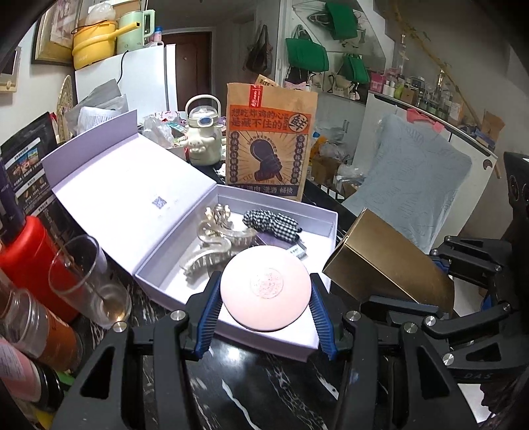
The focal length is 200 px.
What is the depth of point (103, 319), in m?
0.176
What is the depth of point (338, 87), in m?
1.892
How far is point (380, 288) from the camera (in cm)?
10.5
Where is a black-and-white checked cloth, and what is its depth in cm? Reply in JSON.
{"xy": [283, 227], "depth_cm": 31.2}
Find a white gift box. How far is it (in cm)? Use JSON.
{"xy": [136, 197], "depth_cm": 26.4}
